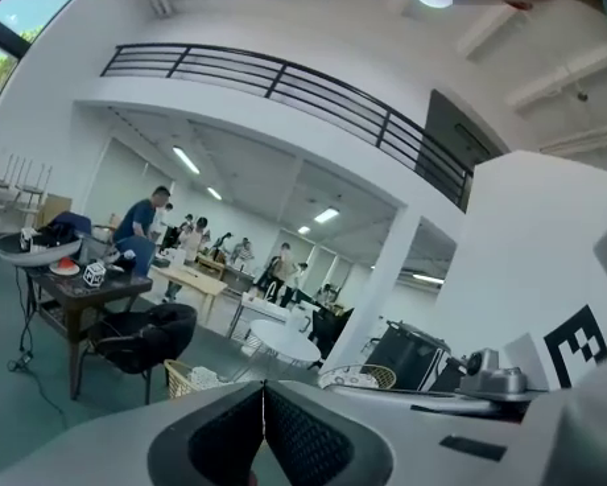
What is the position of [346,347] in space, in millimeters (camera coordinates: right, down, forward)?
(565, 1260, 2237)

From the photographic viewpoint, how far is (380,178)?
2359 millimetres

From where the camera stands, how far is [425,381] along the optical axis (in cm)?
143.3

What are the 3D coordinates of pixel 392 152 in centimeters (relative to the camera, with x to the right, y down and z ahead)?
(114.3, -116.1, 247.2)

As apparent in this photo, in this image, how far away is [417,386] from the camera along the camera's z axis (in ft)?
4.669

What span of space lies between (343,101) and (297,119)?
70.7 cm

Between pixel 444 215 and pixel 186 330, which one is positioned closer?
pixel 186 330

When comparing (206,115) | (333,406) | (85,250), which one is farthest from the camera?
(206,115)

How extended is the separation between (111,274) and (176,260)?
1.712 metres

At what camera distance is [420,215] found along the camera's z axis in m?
2.433

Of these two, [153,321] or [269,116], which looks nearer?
[153,321]

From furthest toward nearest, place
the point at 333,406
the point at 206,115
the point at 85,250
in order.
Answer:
the point at 206,115 → the point at 85,250 → the point at 333,406

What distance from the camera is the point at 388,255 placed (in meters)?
2.370

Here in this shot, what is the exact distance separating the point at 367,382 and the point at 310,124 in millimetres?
2585

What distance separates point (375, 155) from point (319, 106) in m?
0.901

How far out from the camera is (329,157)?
2278 mm

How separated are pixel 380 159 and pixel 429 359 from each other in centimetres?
218.2

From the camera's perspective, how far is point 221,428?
5.4 centimetres

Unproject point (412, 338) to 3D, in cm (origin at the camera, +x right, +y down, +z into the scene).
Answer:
(103.9, 83.4, 164.1)

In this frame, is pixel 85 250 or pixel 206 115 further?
pixel 206 115

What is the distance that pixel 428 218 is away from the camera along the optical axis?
2.451 meters

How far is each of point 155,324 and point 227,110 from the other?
7.994 ft

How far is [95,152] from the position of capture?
2.438m
